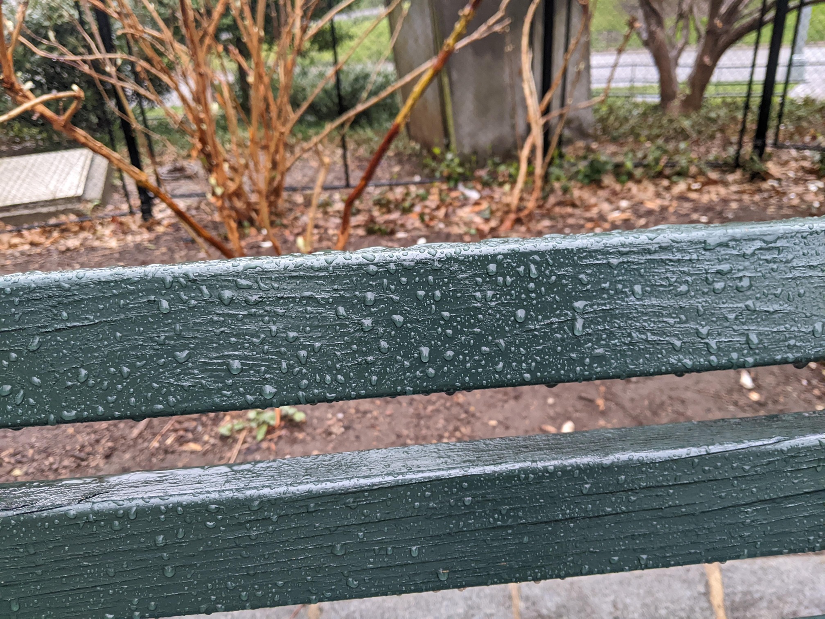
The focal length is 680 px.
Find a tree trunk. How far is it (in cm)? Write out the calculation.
Position in the image: (701, 73)
Endpoints: (687, 113), (715, 32)
Span in pixels = √((715 - 687)² + (113 - 32)²) = 86 px
True span ≈ 46.2 cm
Distance from the camera = focal length · true span / span in pixels = 680 · 46.2 / 86 = 365.3 cm
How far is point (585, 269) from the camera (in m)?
0.994
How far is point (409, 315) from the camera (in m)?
0.995
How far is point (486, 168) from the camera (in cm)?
312.6
